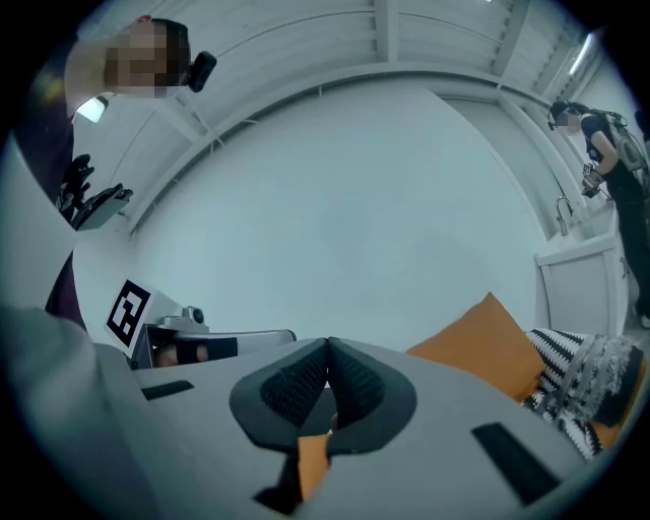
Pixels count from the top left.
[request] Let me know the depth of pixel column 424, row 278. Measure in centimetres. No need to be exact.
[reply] 62 cm
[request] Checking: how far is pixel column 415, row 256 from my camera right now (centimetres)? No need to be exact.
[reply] 65 cm
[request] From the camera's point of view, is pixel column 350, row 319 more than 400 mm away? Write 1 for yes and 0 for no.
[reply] 1
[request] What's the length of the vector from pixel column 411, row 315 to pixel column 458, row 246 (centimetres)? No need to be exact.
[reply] 41 cm
